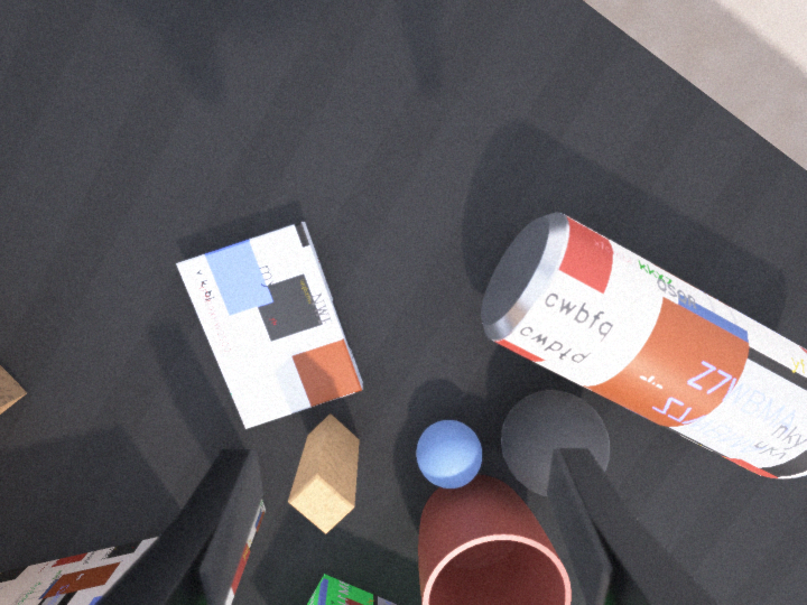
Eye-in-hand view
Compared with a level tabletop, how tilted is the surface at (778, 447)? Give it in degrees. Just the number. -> 26
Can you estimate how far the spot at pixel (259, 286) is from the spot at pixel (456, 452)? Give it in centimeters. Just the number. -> 10.3
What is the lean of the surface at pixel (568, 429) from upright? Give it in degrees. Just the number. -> 51
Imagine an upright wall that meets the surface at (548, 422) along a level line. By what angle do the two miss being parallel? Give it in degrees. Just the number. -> 38
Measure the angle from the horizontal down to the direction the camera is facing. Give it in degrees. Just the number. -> 79
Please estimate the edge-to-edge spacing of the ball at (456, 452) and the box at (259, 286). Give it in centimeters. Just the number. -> 3.2
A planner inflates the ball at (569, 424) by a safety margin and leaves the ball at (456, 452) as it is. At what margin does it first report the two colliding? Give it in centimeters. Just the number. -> 0.8
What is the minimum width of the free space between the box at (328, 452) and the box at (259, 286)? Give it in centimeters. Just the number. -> 0.9
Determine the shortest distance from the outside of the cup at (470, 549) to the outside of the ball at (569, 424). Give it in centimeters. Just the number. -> 0.9
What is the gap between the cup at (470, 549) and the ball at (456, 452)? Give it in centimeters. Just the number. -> 0.4
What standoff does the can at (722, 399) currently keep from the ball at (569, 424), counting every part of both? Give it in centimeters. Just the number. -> 0.6
